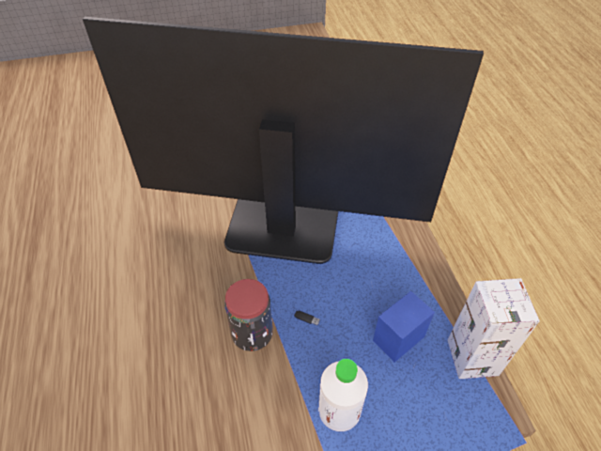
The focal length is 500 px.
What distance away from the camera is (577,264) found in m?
1.85

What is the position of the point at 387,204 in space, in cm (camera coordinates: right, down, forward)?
(16.3, -4.0, 94.5)

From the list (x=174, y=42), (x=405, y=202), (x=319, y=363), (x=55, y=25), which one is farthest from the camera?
(x=55, y=25)

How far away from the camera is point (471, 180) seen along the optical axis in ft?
6.99

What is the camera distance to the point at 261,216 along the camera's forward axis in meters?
1.06

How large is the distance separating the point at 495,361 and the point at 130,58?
0.75 metres

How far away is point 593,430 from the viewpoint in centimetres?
147.5

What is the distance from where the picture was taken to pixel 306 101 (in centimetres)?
79.6

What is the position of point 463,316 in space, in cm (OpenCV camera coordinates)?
(26.0, 14.4, 80.2)

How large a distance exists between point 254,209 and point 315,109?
0.33 m

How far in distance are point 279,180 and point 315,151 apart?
3.41 inches

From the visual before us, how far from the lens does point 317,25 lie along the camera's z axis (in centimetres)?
157.1

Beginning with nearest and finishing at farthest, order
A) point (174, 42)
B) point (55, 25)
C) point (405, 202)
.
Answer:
point (174, 42), point (405, 202), point (55, 25)

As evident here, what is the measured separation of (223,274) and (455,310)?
1.453ft

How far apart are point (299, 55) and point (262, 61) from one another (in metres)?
0.06

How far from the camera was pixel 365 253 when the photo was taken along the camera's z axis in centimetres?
100.8

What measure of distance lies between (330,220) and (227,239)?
21.5 cm

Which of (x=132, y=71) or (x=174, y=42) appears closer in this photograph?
(x=174, y=42)

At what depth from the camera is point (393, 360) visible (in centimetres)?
85.5

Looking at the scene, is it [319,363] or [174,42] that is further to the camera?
[319,363]

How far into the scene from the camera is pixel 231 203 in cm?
109.4

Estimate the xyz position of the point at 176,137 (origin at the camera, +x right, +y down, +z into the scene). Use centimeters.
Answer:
(-22.3, -15.7, 90.0)

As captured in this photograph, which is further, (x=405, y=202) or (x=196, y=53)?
(x=405, y=202)
